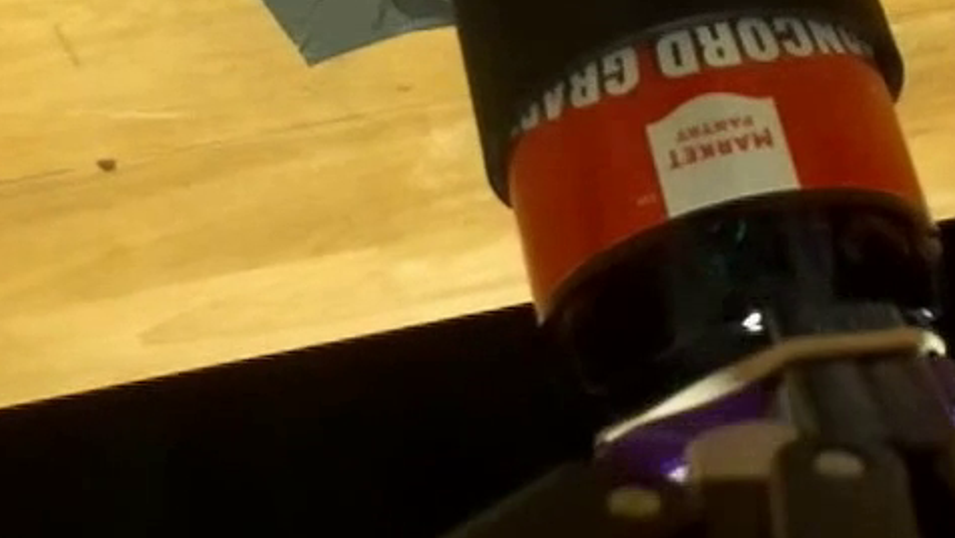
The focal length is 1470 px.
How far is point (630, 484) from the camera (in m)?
0.123
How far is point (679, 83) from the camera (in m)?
0.241
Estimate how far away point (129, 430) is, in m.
0.817
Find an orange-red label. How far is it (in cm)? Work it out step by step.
Pixel: (719, 111)
Opposite edges: (510, 197), (887, 90)
Size in the image = √((887 − 510)² + (197 − 90)²) = 392 px
Physical size ≈ 6.7 cm
Depth = focal length × physical size / size in the image = 1470 × 6.7 / 392 = 25.1 cm
